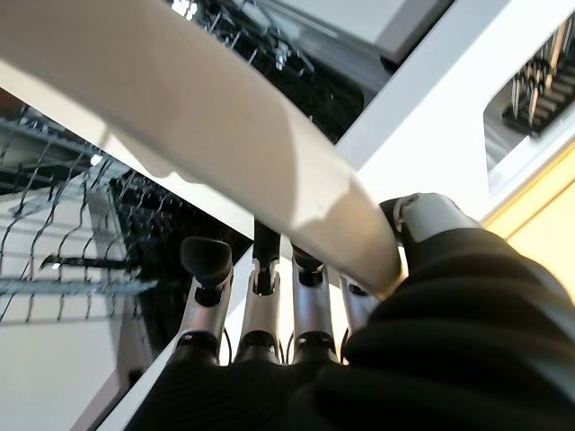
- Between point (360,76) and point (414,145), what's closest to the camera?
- point (414,145)
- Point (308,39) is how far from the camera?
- 40.8 cm
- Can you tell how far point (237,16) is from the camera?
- 37.5 cm
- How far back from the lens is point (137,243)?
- 55.5 cm
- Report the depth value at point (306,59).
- 41.9 cm
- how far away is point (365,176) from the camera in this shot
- 28.3 cm
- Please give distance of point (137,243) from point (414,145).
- 52.5 cm
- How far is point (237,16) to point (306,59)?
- 11.2 cm
